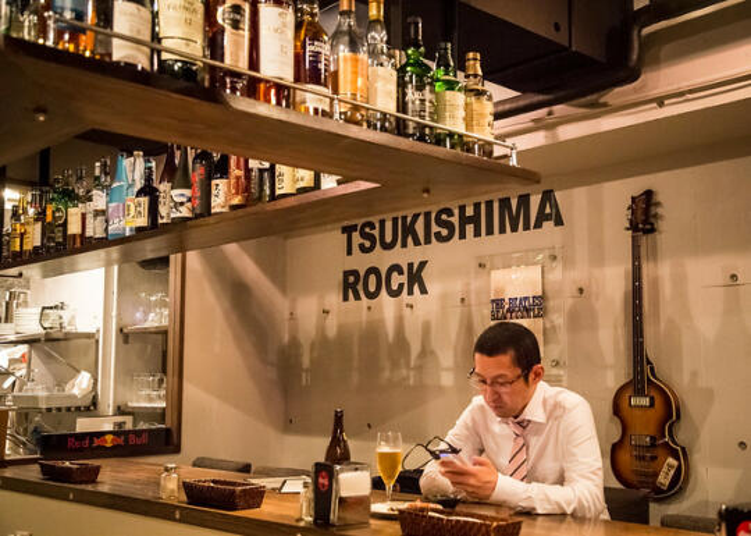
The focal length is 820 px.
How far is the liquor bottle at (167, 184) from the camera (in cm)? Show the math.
Opposite edges: (171, 144), (161, 223)
True span ≈ 30.5 cm
Apparent span = √((171 − 161)² + (223 − 144)²) = 80 px
Depth = focal length × true span ÷ apparent span = 820 × 30.5 ÷ 80 = 312.6 cm
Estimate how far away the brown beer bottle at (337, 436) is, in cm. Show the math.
Opposite edges: (343, 409), (331, 463)
True span ≈ 15.8 cm
Apparent span = √((343 − 331)² + (463 − 409)²) = 55 px
Depth = focal length × true span ÷ apparent span = 820 × 15.8 ÷ 55 = 235.6 cm
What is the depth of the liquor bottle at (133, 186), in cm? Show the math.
Opposite edges: (134, 151), (134, 233)
True span ≈ 32.7 cm
Apparent span = 233 − 151 = 82 px
Depth = focal length × true span ÷ apparent span = 820 × 32.7 ÷ 82 = 327.0 cm
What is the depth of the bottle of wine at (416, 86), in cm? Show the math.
Opposite edges: (416, 15), (416, 140)
True span ≈ 34.8 cm
Apparent span = 140 − 15 = 125 px
Depth = focal length × true span ÷ apparent span = 820 × 34.8 ÷ 125 = 228.3 cm
